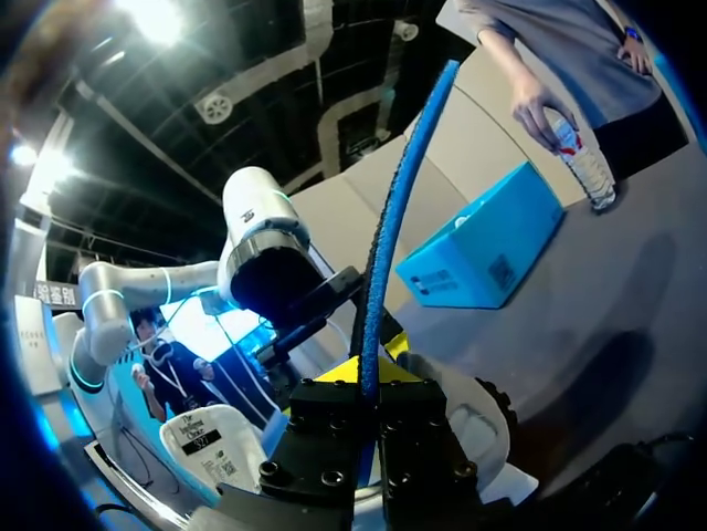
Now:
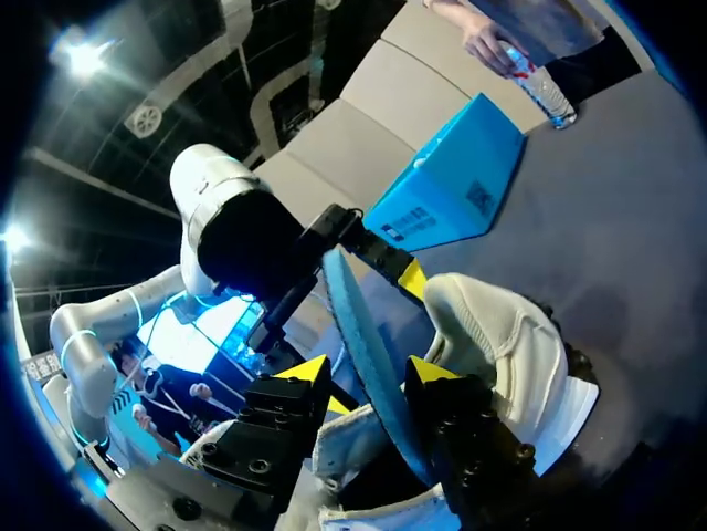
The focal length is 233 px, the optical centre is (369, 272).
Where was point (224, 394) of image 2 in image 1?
[225, 384]
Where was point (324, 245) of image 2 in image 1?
[336, 299]
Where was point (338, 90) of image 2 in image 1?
[405, 124]
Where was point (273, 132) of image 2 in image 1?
[336, 151]
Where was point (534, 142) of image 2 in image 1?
[570, 219]
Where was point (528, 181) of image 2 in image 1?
[552, 263]
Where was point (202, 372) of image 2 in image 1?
[211, 360]
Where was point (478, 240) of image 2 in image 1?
[491, 313]
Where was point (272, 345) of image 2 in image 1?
[274, 365]
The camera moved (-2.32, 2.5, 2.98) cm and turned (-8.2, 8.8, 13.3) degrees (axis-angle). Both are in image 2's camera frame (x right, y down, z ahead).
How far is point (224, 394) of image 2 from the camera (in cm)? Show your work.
In image 1: (225, 384)
Lens distortion: too large to triangulate
Depth by eye ~ 139.4 cm
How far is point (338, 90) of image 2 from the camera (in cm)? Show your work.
In image 1: (405, 124)
Lens distortion: too large to triangulate
Depth by eye ~ 386.7 cm
